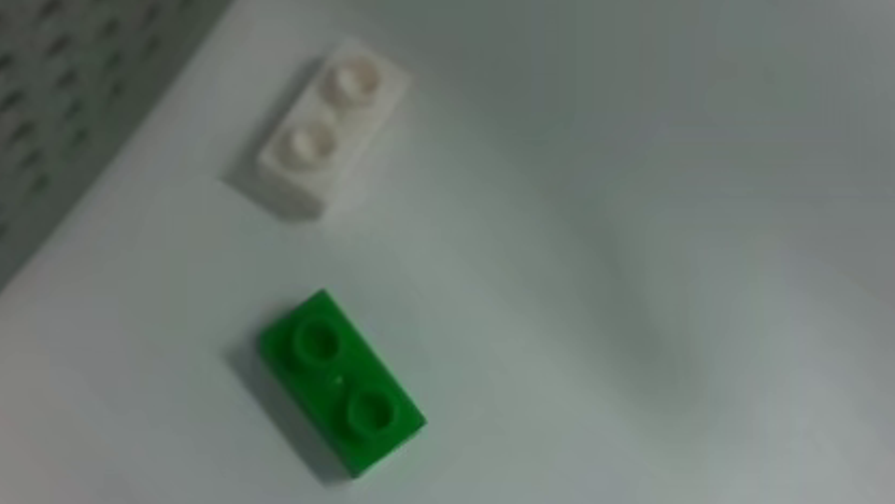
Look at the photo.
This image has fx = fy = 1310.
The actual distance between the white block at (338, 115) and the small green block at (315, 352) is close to 4.6 cm.
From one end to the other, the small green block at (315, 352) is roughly 3.1 cm.
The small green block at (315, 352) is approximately 1.6 cm in width.
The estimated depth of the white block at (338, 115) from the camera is 24.4 cm.
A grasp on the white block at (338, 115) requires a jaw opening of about 1.6 cm.
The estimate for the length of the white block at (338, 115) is 3.3 cm.
